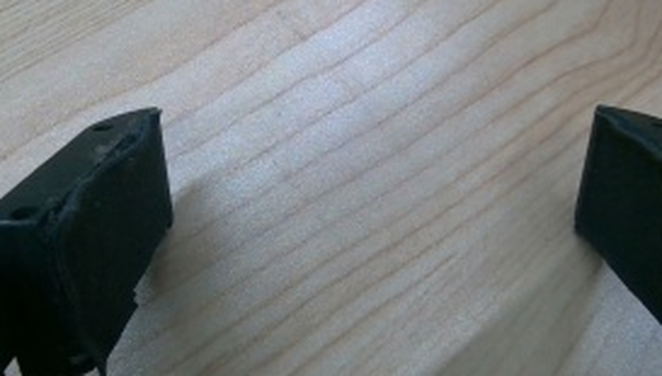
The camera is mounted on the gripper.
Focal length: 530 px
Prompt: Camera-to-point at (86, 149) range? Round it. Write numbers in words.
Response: Seven centimetres

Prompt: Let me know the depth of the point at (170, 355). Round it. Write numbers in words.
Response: Nine centimetres

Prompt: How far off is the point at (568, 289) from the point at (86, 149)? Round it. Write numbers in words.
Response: Eight centimetres

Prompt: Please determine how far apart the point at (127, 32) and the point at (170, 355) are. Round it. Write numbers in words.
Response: Seven centimetres

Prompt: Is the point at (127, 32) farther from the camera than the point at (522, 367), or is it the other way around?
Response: The point at (127, 32)

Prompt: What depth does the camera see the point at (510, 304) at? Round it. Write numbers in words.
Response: Nine centimetres

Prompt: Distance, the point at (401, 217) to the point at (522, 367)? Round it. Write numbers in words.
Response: Three centimetres

